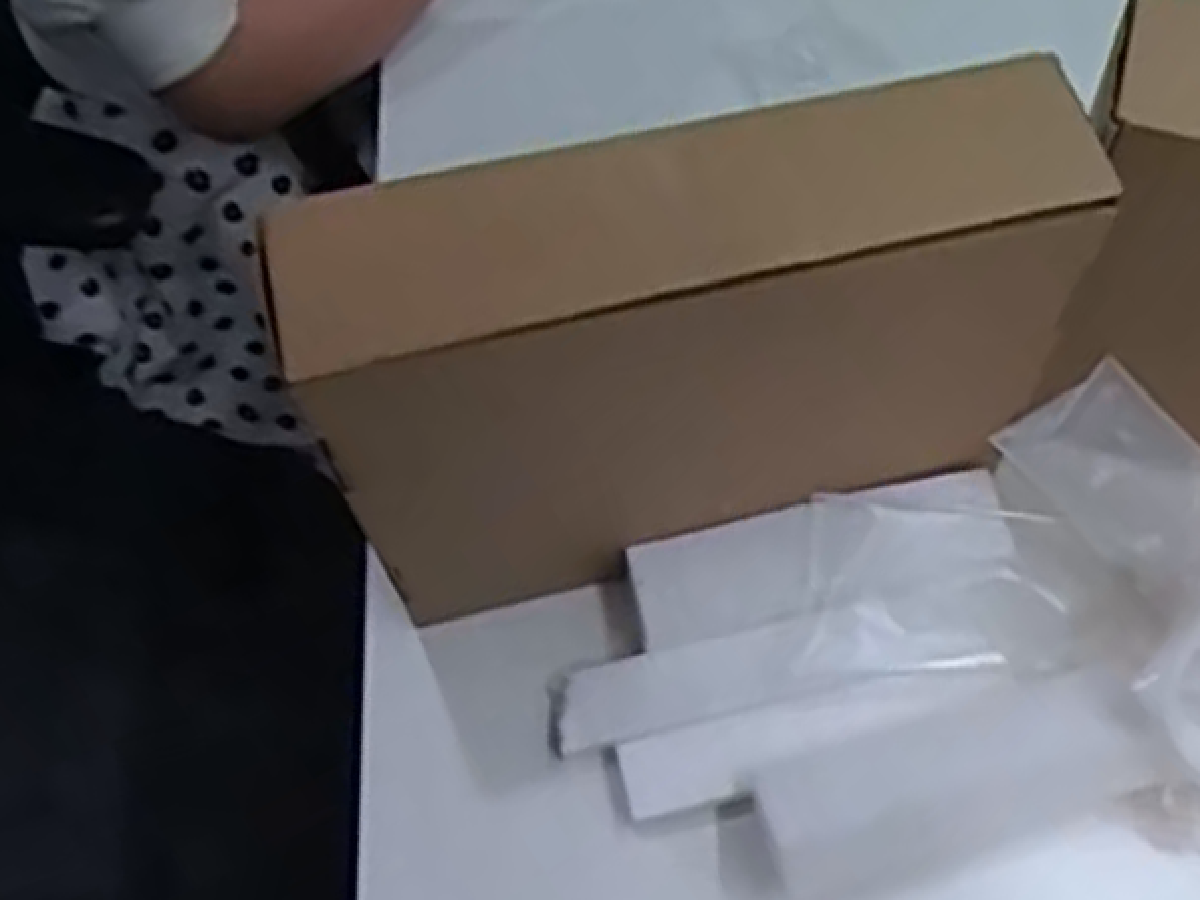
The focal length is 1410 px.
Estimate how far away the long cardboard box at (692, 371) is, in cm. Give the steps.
Edge pixels: (284, 372), (1116, 203)
True span ≈ 39.9 cm
Span in pixels = √((1116 - 284)² + (372 - 203)²) = 849 px
Depth = focal length × true span / span in pixels = 1410 × 39.9 / 849 = 66.3 cm
